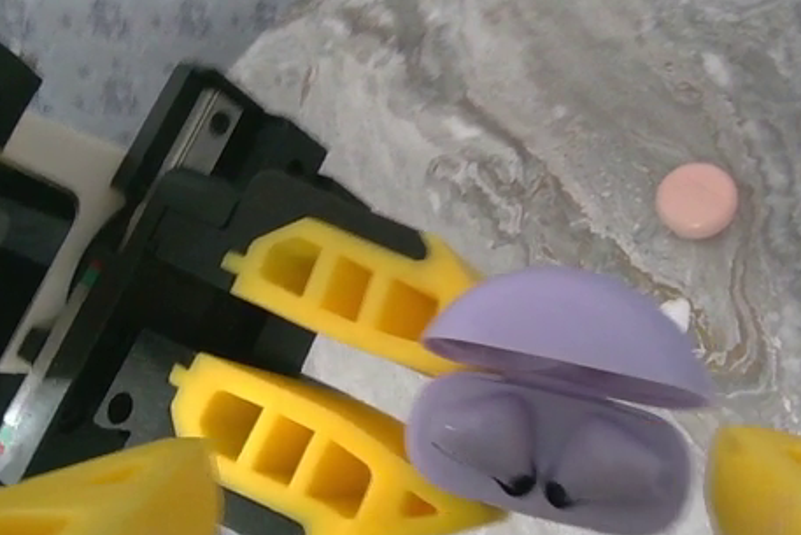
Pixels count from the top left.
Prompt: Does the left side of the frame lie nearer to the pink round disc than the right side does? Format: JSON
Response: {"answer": "no"}

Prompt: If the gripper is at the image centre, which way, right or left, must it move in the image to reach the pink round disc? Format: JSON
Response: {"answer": "right"}

